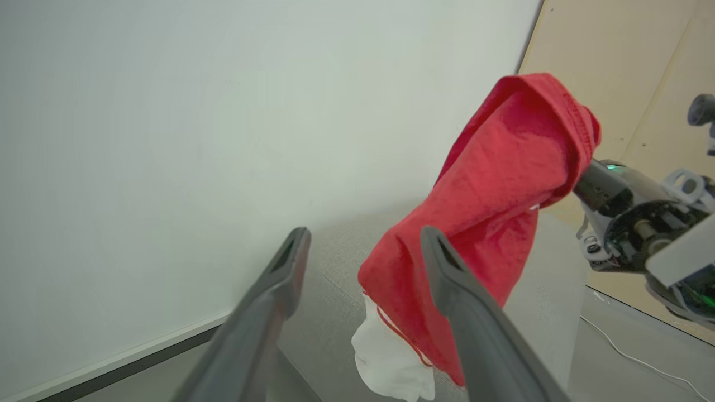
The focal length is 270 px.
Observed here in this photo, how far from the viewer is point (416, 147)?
101.3 centimetres

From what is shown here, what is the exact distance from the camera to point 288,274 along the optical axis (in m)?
0.084

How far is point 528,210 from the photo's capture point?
0.160m

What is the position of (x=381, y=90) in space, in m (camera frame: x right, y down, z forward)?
(0.067, -0.348, 0.767)

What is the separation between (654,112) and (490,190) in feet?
4.529

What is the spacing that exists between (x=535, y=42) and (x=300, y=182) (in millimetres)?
1217

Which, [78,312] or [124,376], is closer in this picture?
[78,312]

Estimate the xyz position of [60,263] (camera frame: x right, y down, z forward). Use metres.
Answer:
(-0.471, 0.081, 0.407)

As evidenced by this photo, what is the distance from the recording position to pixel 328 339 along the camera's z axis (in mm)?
475

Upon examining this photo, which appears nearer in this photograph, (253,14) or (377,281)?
(377,281)

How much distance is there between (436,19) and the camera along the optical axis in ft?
2.617

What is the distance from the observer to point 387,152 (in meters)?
0.903

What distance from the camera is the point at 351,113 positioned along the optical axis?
0.729m

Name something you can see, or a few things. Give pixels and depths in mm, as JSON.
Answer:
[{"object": "clothing", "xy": [503, 185], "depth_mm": 150}]

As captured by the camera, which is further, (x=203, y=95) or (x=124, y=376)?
(x=124, y=376)

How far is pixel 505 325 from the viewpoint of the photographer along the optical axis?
0.214 feet

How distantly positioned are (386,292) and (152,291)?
57.0cm

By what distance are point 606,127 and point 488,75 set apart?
519 millimetres
